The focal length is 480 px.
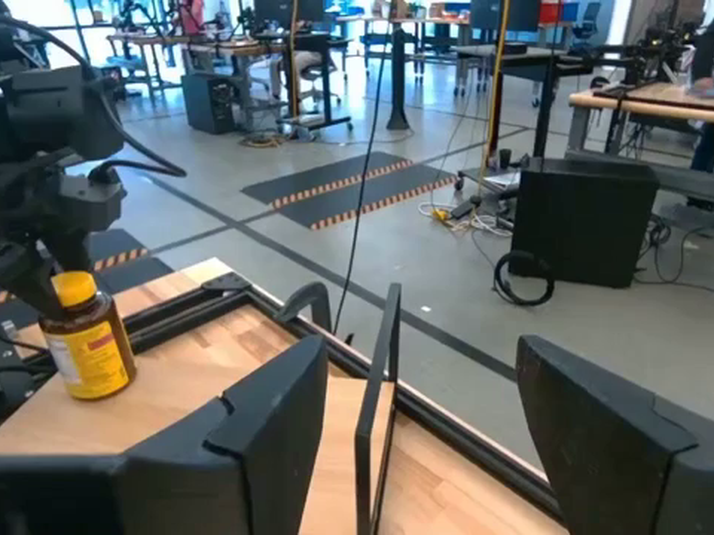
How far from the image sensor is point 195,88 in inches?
204.29

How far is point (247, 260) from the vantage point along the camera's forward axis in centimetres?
276.2

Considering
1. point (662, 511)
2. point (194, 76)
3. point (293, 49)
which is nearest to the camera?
point (662, 511)

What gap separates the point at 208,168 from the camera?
4.24m

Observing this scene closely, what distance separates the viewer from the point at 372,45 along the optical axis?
561.7cm

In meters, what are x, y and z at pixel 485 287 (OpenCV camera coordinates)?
(0.654, 0.102, 2.421)

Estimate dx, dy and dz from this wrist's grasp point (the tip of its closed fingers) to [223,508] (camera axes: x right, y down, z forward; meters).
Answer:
(-0.030, 0.007, -0.056)

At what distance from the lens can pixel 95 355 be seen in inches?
20.50

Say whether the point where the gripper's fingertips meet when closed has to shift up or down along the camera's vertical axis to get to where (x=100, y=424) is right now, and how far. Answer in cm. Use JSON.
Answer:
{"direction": "down", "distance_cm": 14.5}

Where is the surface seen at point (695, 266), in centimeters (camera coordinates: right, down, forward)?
(183.6, -0.4, 251.3)

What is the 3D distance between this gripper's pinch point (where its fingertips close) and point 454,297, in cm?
229.7

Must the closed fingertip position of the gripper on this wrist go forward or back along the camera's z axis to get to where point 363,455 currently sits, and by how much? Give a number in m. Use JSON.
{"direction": "forward", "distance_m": 0.220}

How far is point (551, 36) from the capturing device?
3409 mm

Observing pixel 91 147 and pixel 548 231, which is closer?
pixel 91 147

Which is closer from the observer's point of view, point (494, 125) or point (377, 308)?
point (377, 308)

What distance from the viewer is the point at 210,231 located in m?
3.14

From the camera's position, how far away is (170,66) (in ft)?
19.57

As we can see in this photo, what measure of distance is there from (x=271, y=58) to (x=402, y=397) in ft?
16.95

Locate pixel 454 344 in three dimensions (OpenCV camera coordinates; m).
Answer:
(0.417, 0.326, 2.040)

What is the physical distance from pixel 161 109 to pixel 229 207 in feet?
11.54

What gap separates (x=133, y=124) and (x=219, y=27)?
4.973 feet

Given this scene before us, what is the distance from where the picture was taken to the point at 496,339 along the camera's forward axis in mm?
2045

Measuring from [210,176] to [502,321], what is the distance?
112.50 inches

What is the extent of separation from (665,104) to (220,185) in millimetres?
3017

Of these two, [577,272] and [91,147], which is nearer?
[91,147]

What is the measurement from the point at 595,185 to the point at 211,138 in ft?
13.26

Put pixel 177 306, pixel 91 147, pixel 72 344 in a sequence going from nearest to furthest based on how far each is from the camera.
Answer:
pixel 91 147 → pixel 72 344 → pixel 177 306
